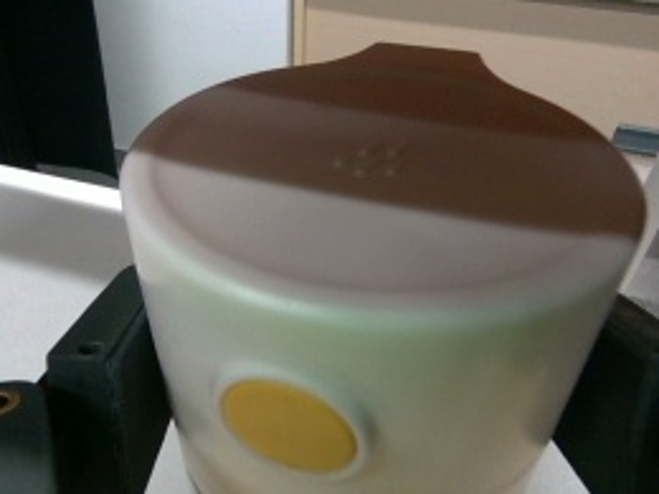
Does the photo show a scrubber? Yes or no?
no
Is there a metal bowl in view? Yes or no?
no
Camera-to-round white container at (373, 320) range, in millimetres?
51 mm
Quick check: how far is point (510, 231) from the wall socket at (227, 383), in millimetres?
No wall socket in view, so I can't say.
